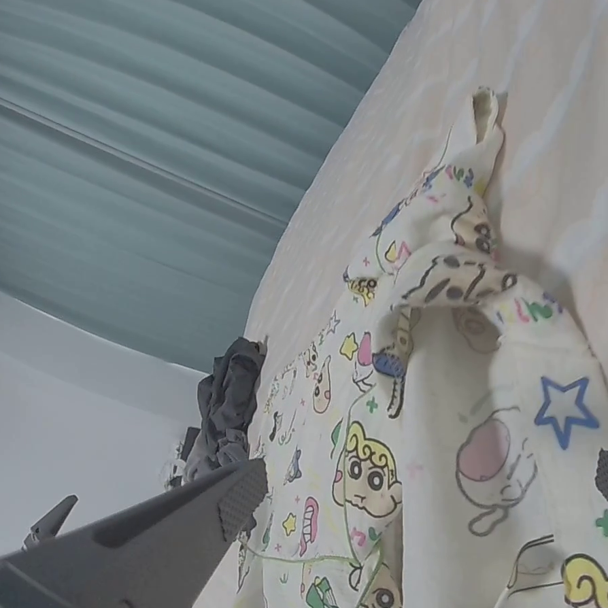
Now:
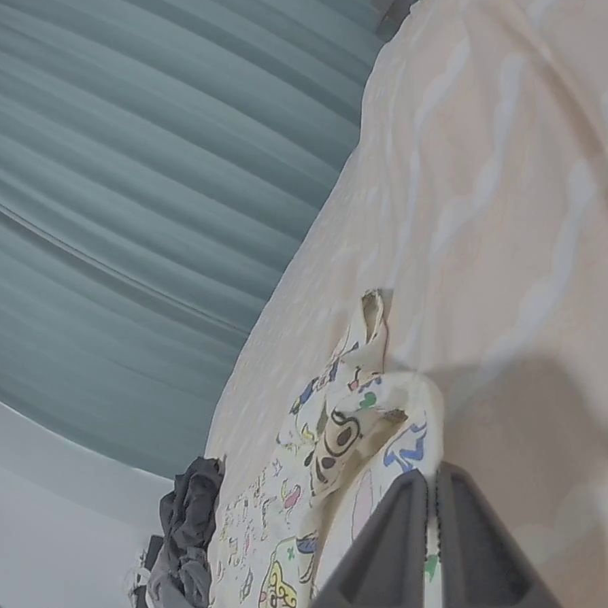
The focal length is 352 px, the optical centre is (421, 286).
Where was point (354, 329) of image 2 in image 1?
[456, 139]
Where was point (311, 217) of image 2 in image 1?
[355, 102]
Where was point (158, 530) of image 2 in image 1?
[195, 417]
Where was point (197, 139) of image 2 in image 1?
[234, 19]
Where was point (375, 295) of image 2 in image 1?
[488, 94]
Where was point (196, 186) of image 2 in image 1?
[233, 70]
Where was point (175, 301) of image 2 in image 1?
[211, 192]
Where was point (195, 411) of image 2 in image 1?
[232, 305]
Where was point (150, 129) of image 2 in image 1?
[183, 12]
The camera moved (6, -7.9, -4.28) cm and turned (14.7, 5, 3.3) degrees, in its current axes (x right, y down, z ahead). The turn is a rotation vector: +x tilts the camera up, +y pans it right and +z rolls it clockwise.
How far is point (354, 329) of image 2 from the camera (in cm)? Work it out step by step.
Same point in image 1: (456, 139)
Lens distortion: too large to triangulate
Estimated depth ≈ 29.9 cm
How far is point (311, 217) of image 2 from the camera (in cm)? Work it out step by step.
Same point in image 1: (355, 102)
Lens distortion: too large to triangulate
Estimated depth ≈ 154.2 cm
